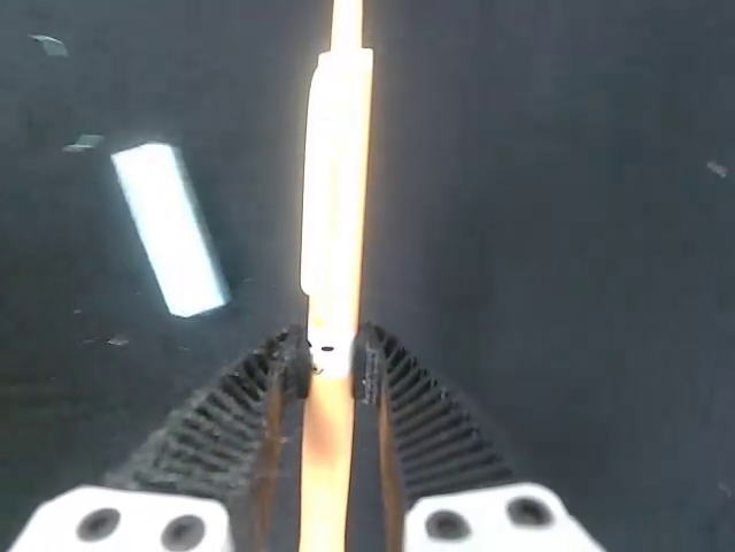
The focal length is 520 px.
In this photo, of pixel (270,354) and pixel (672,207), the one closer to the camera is pixel (270,354).
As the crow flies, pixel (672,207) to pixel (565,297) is 2.4 inches.
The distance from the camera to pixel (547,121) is 8.4 inches.
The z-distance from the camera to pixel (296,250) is 8.1 inches.
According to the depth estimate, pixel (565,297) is 8.8 inches from the camera.
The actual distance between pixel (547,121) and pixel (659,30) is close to 2.4 inches.
